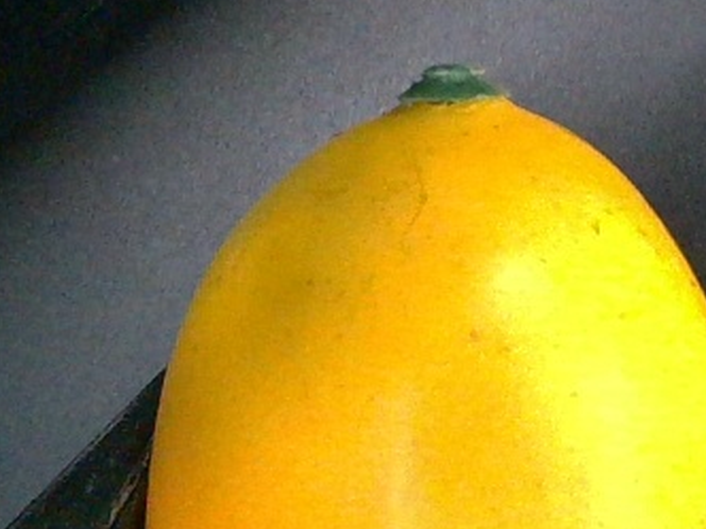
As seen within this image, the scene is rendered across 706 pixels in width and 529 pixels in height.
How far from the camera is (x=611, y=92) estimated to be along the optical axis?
120 millimetres

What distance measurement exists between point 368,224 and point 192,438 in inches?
0.90

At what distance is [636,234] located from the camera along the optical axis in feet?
0.241

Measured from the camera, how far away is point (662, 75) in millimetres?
120

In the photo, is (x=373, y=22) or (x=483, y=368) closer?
(x=483, y=368)

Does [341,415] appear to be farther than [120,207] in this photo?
No

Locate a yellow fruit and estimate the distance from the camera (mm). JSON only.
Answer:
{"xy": [468, 364], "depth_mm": 64}

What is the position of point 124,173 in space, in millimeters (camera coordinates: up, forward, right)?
(13, 123, -33)

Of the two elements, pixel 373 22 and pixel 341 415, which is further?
pixel 373 22

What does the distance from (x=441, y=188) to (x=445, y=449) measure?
0.021 m

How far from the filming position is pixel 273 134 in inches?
4.81

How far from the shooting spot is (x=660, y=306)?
0.070 metres

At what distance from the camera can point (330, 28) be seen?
0.401 ft

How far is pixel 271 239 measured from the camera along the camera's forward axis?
2.92 inches

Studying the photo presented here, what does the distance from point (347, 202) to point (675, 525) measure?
36 mm

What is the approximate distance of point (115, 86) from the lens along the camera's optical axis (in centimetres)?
12.3

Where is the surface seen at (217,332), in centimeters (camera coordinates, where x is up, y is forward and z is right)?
(-0.6, 7.4, -1.1)
